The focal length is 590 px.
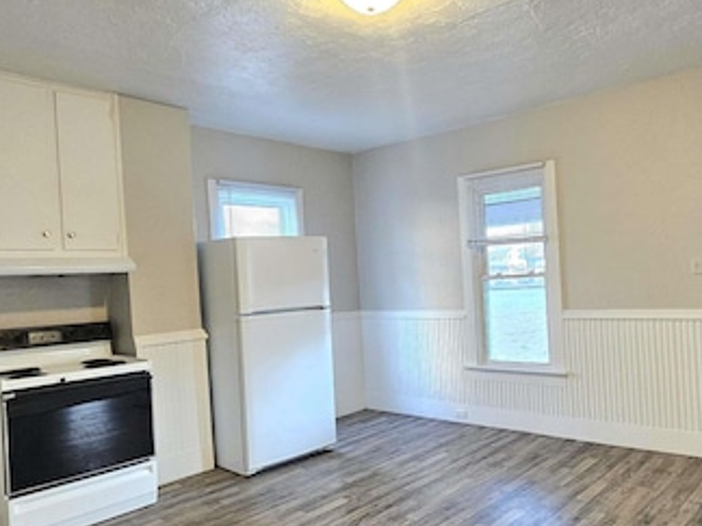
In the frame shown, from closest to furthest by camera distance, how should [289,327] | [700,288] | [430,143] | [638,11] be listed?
[638,11] → [700,288] → [289,327] → [430,143]

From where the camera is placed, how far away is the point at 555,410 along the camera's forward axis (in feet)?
13.9

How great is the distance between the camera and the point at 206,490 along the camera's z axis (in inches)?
152

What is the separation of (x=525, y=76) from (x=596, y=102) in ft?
2.28

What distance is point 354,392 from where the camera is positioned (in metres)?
5.65

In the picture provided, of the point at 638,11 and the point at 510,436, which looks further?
the point at 510,436

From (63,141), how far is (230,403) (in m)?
1.94

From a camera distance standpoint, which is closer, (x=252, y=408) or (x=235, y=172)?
(x=252, y=408)

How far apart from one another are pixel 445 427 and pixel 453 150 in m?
2.33

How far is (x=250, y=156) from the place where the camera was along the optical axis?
5.08m

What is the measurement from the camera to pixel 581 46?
318 cm

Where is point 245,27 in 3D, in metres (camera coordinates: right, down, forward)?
(-0.48, -1.14, 3.00)

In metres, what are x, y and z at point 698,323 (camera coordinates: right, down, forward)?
(2.26, 0.39, 3.48)

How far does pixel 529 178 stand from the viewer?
174 inches

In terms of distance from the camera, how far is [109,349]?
411cm

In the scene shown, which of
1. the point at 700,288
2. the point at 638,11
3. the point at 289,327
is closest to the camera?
the point at 638,11

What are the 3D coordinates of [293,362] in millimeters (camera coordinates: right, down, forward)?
(-371, 719, 4276)

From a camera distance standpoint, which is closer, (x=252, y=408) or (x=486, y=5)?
(x=486, y=5)

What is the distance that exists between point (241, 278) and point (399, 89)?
1643mm

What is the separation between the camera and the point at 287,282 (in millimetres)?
4273

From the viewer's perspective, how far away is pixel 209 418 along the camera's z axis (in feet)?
14.2

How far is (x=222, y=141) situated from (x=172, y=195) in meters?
0.83

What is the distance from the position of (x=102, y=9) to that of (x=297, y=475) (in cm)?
287
